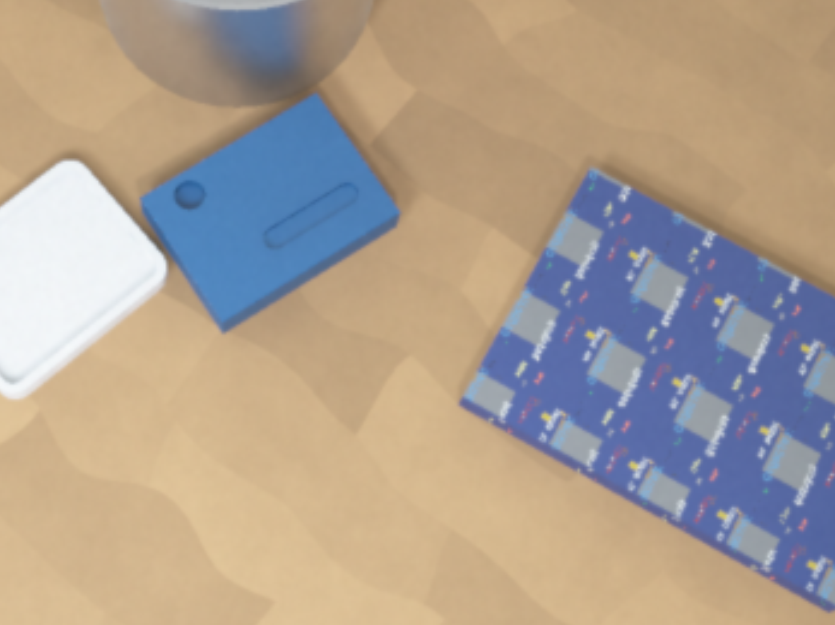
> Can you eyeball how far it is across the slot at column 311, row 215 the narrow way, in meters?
0.014
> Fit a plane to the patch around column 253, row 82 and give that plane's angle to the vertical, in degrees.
3
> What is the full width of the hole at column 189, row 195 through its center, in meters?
0.019
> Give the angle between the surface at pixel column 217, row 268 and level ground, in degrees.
0
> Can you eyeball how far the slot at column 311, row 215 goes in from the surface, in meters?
0.005
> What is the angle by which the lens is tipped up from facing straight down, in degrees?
17
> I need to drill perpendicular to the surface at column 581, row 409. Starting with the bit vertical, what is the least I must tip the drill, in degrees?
0
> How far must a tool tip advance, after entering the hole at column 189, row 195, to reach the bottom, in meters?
0.010
